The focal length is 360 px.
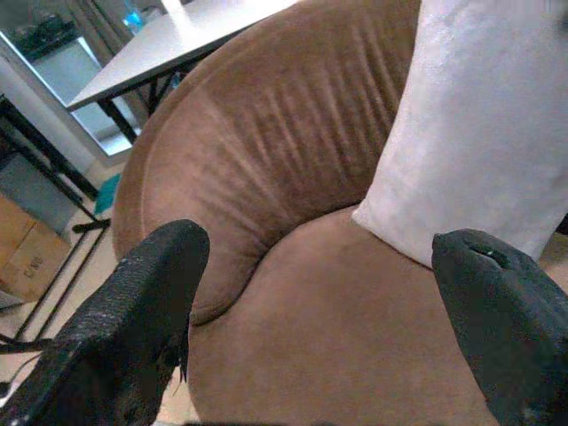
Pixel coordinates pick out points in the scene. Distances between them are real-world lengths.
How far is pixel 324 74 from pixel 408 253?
33.9 cm

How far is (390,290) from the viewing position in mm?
559

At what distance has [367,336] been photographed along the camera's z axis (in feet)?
1.701

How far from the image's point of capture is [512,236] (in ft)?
1.435

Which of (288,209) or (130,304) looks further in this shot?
(288,209)

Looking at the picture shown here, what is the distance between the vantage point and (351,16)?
612 millimetres

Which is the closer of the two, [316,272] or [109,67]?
[316,272]

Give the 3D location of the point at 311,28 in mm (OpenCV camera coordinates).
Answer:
(37, -325, 633)

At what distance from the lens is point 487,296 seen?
74mm

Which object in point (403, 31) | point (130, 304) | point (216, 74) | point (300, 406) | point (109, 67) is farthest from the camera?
point (109, 67)

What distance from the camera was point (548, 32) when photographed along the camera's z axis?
30.5 centimetres

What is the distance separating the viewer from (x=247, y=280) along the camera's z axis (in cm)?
71.5

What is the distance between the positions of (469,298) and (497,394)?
0.76 inches

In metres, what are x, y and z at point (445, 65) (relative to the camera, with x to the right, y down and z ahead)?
(0.157, -0.150, 0.364)

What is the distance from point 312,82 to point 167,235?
609mm

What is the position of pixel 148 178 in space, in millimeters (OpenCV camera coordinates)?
(-240, -59, 612)

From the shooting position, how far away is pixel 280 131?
668 millimetres

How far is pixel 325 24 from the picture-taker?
62.5 cm

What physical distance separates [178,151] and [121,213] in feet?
0.472

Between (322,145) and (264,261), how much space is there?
26.0cm

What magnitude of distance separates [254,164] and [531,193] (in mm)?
445

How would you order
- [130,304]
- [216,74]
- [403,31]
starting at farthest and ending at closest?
[216,74] → [403,31] → [130,304]

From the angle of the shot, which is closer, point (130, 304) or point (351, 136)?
point (130, 304)
